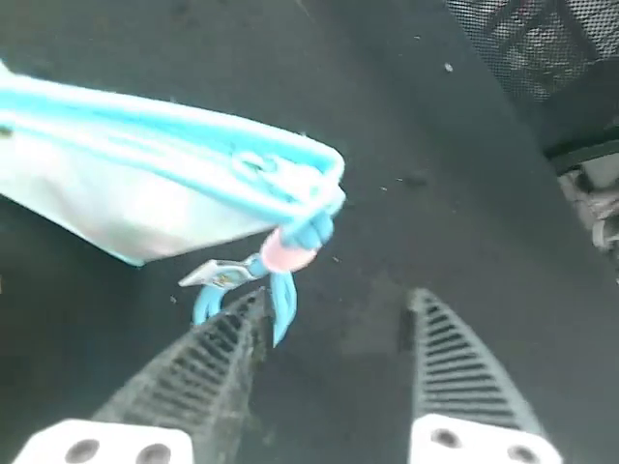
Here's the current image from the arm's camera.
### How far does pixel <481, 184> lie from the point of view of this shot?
I'd estimate 0.417 metres.

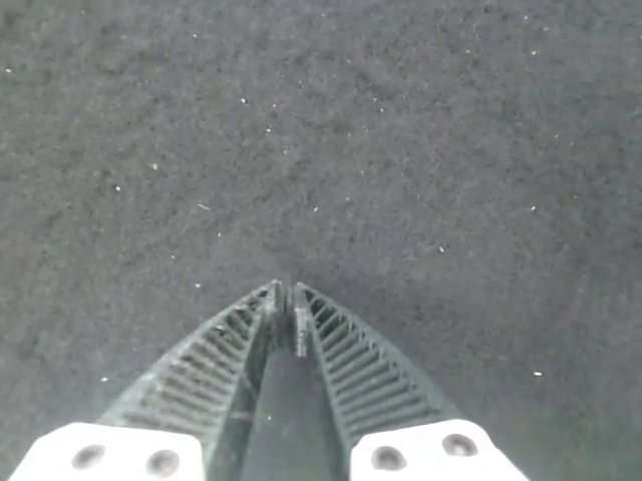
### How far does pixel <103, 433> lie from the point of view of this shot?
I'd estimate 0.075 metres.

